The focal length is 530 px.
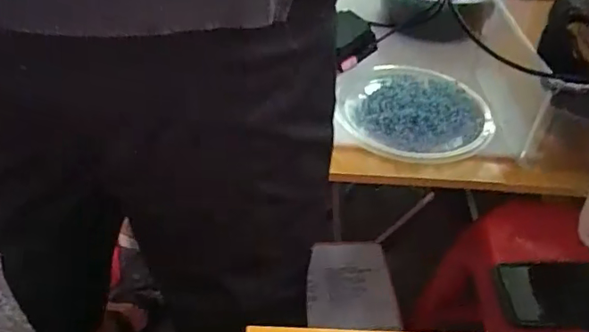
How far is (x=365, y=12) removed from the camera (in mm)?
999

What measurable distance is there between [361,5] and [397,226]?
42.4 centimetres

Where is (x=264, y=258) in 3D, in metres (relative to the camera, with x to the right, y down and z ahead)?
(-0.027, 0.084, 0.484)

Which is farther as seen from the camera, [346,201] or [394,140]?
[346,201]

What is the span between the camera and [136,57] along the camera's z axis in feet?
0.855

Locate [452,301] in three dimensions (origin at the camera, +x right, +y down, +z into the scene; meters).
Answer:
(0.219, 0.187, 0.737)

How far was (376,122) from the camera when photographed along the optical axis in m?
0.734

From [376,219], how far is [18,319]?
73.5cm

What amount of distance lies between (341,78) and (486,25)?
11.94 inches

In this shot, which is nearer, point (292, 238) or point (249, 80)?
point (249, 80)

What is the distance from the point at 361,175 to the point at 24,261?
17.25 inches

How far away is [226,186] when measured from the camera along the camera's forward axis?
0.397 m

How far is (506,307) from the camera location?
2.256 feet

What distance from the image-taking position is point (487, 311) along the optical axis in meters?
0.705

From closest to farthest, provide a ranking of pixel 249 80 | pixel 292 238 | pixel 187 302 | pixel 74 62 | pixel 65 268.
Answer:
pixel 74 62 → pixel 249 80 → pixel 292 238 → pixel 187 302 → pixel 65 268

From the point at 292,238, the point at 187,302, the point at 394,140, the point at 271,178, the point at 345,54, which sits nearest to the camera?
the point at 271,178

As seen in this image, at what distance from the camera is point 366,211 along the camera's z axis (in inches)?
39.98

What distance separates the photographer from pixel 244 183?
396 millimetres

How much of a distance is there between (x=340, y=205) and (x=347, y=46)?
315mm

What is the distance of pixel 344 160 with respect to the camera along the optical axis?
70.5cm

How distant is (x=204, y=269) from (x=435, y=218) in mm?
606

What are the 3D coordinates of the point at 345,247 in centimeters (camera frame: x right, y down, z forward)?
(9.5, 15.1, 98.5)

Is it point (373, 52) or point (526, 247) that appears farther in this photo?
point (373, 52)
